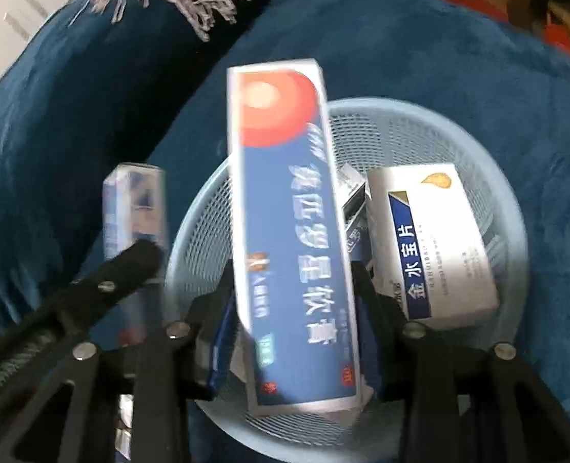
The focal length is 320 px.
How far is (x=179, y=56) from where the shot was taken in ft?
1.428

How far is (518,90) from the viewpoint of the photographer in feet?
0.730

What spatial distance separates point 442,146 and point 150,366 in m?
0.199

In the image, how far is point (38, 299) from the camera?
42.7cm

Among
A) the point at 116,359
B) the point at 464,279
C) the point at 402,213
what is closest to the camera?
the point at 116,359

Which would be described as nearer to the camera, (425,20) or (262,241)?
(262,241)

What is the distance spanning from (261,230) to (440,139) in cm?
14.8

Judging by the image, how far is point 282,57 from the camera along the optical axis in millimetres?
424

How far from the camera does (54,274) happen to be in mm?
437

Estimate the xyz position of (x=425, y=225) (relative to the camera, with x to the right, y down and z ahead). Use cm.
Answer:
(7.9, -0.2, 16.4)

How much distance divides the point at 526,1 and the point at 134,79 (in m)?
1.114

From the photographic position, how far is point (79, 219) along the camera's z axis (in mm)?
439

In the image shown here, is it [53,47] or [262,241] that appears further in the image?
[53,47]

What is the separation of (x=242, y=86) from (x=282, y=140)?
3.1 centimetres

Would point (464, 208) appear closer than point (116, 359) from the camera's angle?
No

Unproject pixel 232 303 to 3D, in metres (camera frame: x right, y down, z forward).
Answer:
(-0.016, 0.023, 0.096)

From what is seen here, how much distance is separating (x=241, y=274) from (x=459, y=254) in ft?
0.388

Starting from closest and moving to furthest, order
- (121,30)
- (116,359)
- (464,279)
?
(116,359) < (464,279) < (121,30)

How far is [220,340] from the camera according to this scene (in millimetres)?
79

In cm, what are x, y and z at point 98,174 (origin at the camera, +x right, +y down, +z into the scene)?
(-29.8, -8.3, 43.4)

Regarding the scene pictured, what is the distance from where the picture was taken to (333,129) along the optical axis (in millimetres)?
247

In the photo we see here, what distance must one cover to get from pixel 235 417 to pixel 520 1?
3.931 ft

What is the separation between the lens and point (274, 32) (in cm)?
46.3
